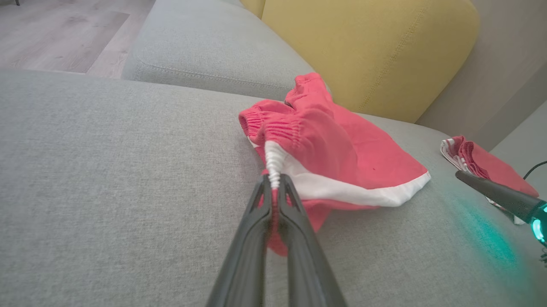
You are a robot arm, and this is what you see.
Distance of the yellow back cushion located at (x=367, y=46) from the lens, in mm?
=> The depth is 587 mm.
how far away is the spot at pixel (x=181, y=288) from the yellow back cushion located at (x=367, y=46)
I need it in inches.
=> Looks like 27.5 in.
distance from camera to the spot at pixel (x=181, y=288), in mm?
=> Close to 125 mm.
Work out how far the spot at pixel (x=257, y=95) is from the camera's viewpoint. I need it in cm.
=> Close to 52.5 cm.
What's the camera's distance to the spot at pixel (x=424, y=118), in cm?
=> Somewhere near 74.0 cm.
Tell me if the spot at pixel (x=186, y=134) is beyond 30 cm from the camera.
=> No.
